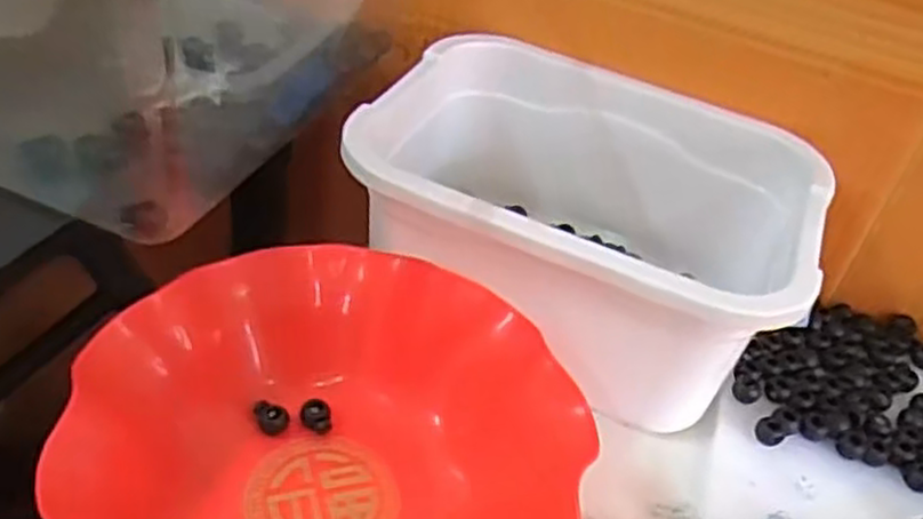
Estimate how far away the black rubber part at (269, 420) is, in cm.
43.8
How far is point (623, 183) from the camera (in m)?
0.444
